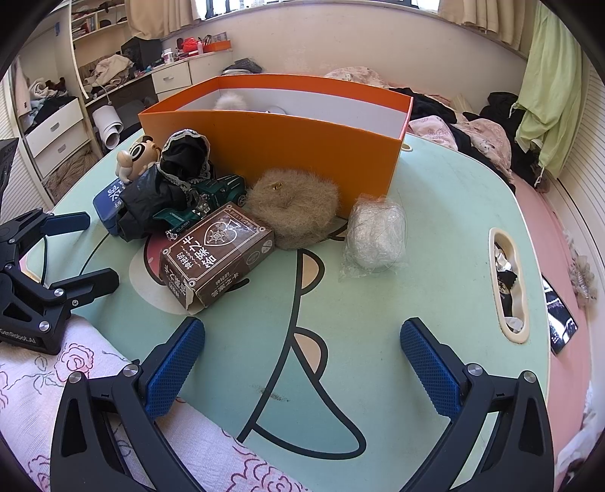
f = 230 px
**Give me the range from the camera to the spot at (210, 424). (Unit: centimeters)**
8.0 centimeters

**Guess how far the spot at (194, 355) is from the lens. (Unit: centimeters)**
9.5 centimeters

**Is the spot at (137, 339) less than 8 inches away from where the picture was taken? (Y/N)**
Y

